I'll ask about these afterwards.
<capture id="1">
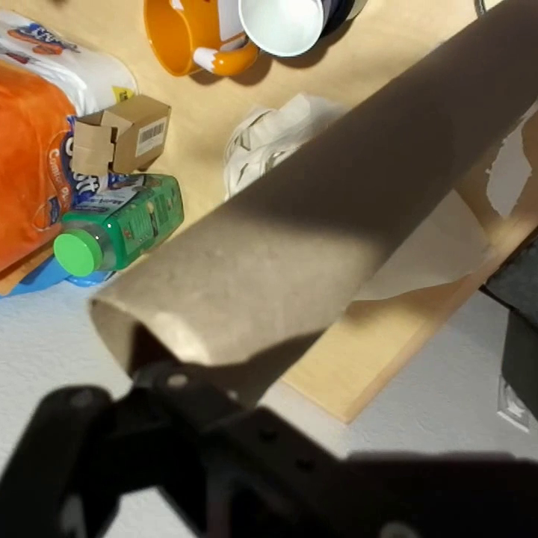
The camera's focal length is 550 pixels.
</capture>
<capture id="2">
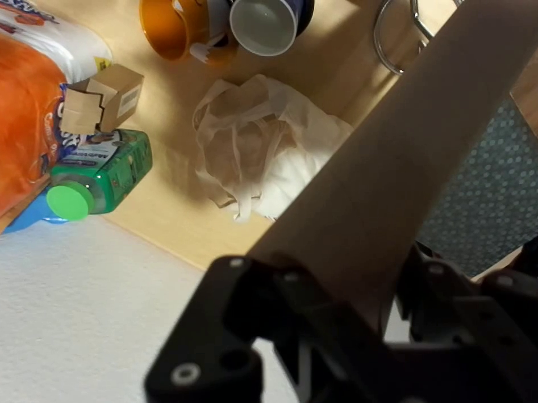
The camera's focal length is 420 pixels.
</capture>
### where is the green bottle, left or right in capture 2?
Left.

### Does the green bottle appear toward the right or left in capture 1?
Left.

